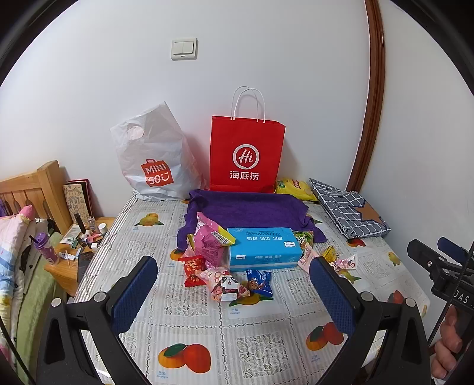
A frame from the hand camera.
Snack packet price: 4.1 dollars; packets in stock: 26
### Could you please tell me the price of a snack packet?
The snack packet costs 4.1 dollars.

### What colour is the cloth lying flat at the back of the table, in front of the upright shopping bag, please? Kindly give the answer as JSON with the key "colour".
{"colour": "purple"}

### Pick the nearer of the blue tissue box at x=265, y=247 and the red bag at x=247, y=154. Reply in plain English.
I'd say the blue tissue box.

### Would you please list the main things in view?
Shopping bag, plastic bag, cloths, blue box, snack packets, table, bed, wall switch, gripper fingers.

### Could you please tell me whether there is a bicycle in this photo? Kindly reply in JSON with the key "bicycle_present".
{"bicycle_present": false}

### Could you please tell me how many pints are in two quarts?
Four pints.

